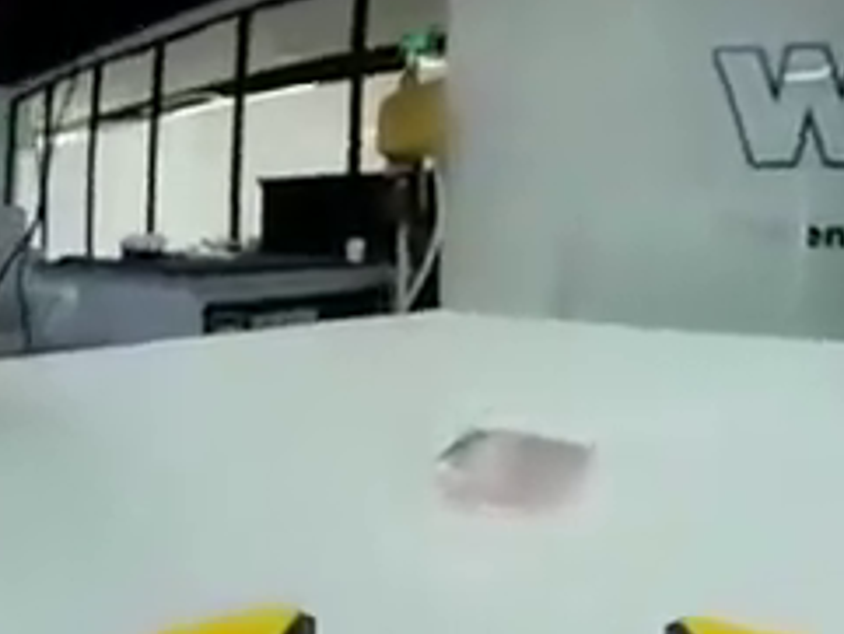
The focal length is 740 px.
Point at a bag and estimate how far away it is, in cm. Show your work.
Position in the image: (516, 464)
Edge pixels: (436, 471), (586, 471)
Apparent size = 586 - 436 = 150 px
Physical size ≈ 7.7 cm
Distance from the camera = focal length × physical size / apparent size = 740 × 7.7 / 150 = 38.0 cm
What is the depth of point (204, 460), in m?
0.407
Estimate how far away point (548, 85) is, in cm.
282.8
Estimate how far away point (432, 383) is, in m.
0.664
